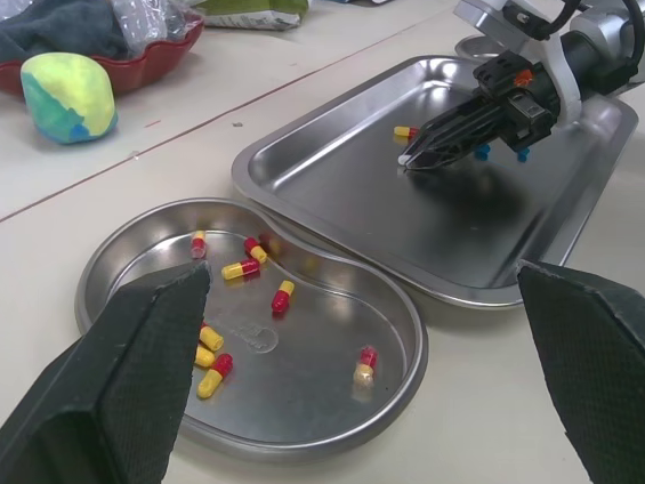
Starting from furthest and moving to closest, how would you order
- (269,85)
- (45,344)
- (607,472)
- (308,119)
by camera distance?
1. (269,85)
2. (308,119)
3. (45,344)
4. (607,472)

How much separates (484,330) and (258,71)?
372mm

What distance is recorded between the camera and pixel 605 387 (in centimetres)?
7.0

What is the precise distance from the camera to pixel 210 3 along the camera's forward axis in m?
0.538

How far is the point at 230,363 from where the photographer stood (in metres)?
0.207

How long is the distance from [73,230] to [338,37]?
42.3cm

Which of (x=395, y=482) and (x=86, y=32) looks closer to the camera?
(x=395, y=482)

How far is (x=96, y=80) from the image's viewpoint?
1.086ft

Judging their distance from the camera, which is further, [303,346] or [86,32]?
[86,32]

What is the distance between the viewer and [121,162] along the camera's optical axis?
33.8 cm

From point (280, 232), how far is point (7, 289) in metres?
0.148

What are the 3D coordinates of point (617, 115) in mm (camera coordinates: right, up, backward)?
(241, 103, -359)

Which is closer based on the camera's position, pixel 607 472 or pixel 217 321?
pixel 607 472

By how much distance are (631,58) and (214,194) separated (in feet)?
0.940

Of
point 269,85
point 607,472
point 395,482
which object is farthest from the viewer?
point 269,85

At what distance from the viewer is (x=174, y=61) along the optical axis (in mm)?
434

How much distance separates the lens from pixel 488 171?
13.23 inches

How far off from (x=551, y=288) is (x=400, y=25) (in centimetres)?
60.5

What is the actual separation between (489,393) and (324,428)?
0.241ft

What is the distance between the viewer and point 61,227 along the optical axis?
10.99 inches

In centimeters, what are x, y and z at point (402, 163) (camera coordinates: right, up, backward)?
(6.1, 6.0, -34.2)

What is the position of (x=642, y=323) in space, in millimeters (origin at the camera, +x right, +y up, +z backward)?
(48, -12, -67)

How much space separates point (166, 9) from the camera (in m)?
0.418
